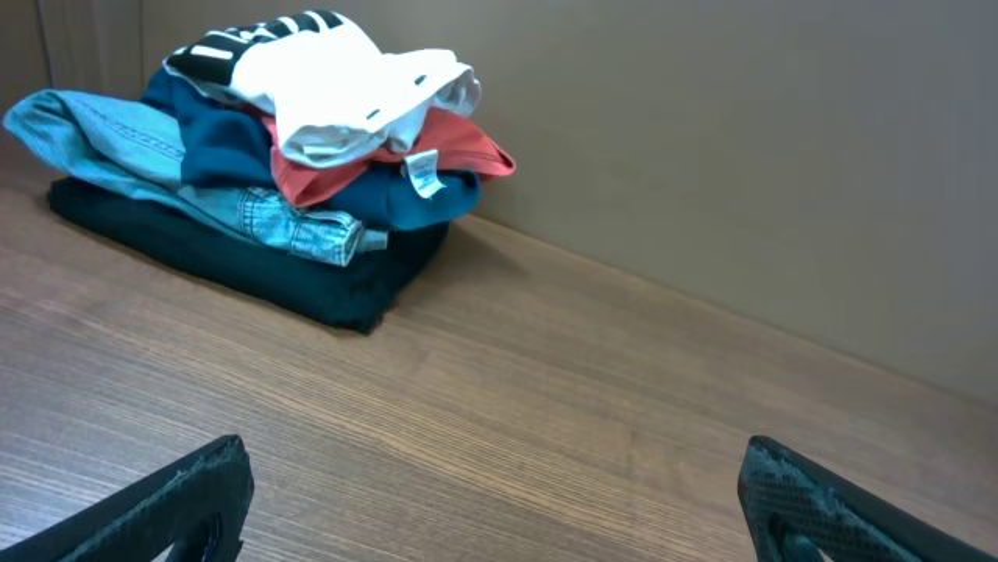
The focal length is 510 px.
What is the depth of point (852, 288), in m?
0.587
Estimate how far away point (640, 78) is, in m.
0.526
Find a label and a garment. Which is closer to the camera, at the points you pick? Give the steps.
Label: at (421, 163), depth: about 41.2 cm
Garment: at (340, 295), depth: about 37.3 cm
Comparison: 37.3 < 41.2
Answer: garment
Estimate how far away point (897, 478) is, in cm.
43.7
